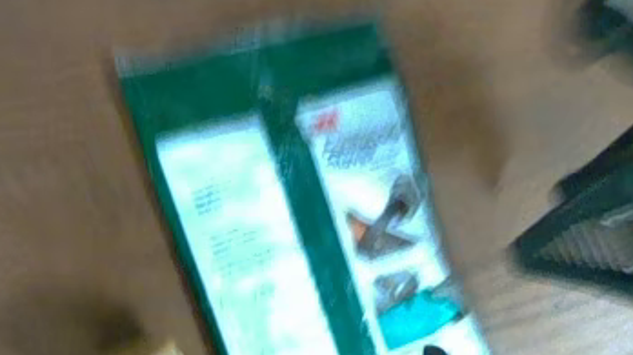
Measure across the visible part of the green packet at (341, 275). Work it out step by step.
Physical size ≈ 12.5 cm
Edge pixels: (208, 319), (439, 243)
Apparent size = √((439 - 208)² + (319 - 243)²) = 243 px
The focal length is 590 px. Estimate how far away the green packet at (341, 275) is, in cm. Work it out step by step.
Distance = focal length × physical size / apparent size = 590 × 12.5 / 243 = 30.3 cm
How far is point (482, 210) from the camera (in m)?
0.352
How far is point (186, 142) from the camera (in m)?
0.290
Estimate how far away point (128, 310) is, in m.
0.282
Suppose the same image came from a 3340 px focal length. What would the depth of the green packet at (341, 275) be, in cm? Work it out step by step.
Distance = focal length × physical size / apparent size = 3340 × 12.5 / 243 = 171.8 cm
